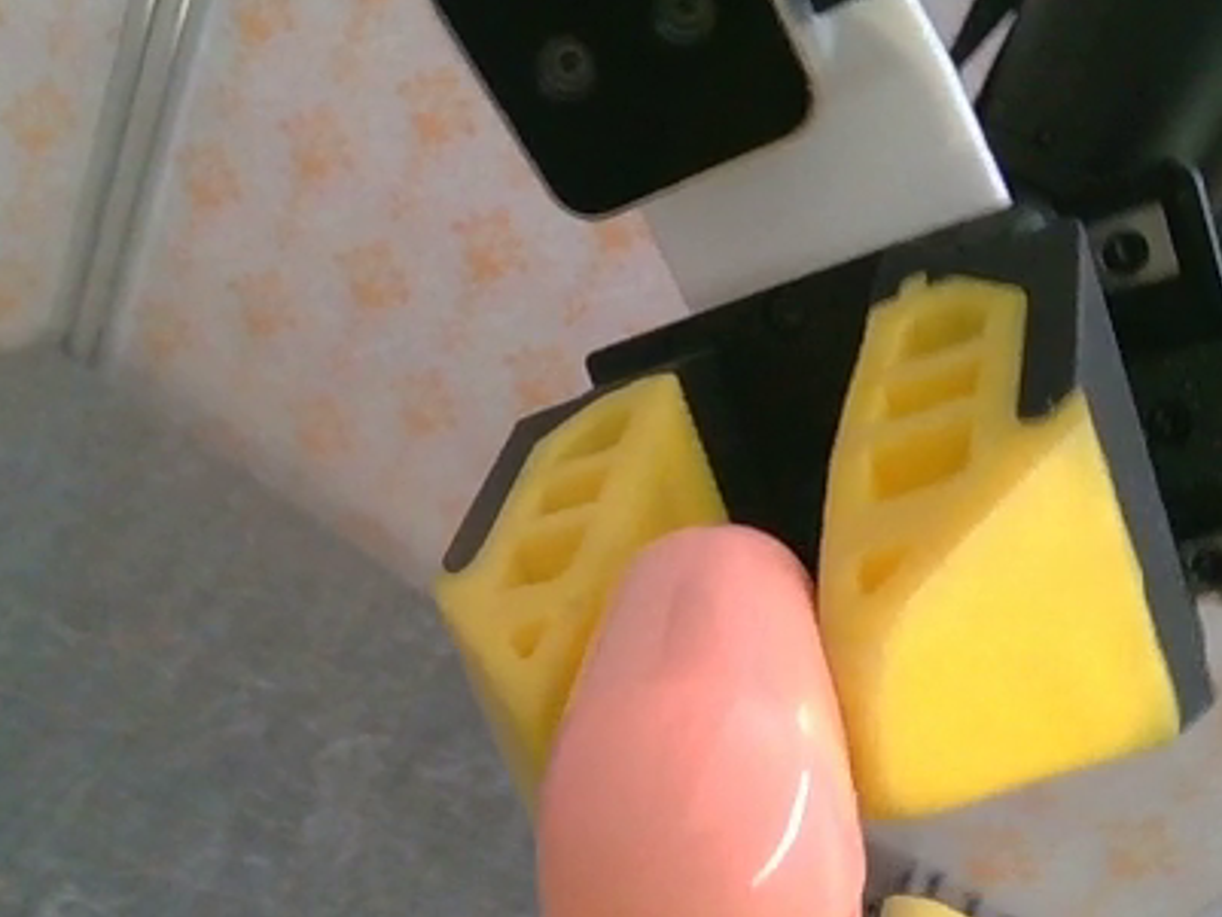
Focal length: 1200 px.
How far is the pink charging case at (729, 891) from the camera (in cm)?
7.5
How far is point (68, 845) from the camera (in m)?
0.534
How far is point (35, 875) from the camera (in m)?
0.516
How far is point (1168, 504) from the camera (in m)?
0.162
